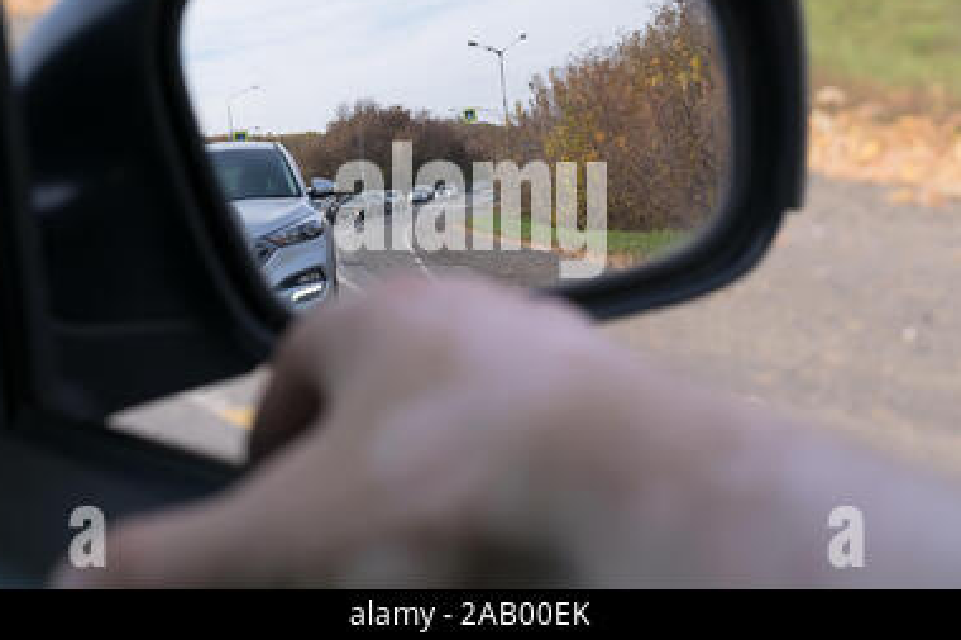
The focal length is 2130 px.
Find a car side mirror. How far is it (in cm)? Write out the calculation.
Pixel: (153, 104)
Endpoints: (31, 180), (797, 13)
Size in the image = √((797 - 31)² + (180 - 13)²) = 784 px
True size ≈ 22.9 cm
Distance = focal length · true size / size in the image = 2130 · 22.9 / 784 = 62.2 cm
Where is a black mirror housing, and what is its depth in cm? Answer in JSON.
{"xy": [160, 180], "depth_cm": 61.7}
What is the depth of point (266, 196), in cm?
62.0
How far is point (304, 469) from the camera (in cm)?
37.1
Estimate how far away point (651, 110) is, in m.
0.680
